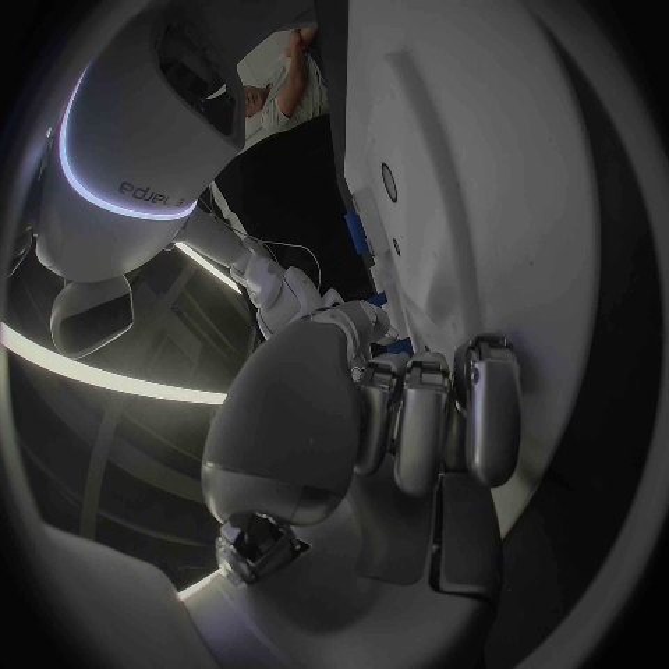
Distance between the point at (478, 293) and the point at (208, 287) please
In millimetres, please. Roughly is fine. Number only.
3058
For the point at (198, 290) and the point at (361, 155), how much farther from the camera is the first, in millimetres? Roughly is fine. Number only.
2056
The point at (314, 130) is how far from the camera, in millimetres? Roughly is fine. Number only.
790
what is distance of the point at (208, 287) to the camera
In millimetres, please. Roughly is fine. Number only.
2355
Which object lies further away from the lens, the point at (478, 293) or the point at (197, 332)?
point at (197, 332)
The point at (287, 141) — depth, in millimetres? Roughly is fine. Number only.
805
